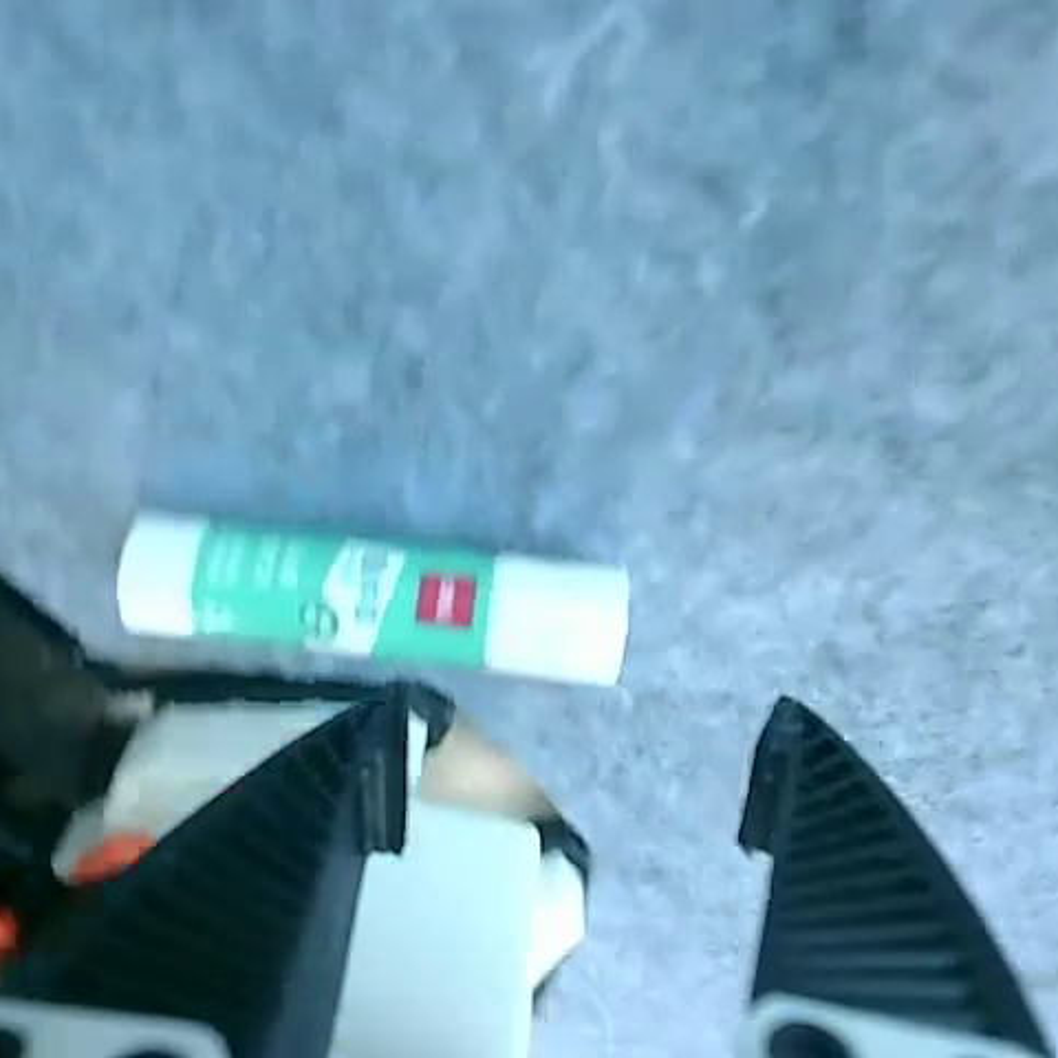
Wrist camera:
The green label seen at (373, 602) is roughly two centimetres across.
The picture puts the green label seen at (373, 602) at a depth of sixteen centimetres.
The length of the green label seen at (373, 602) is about five centimetres.
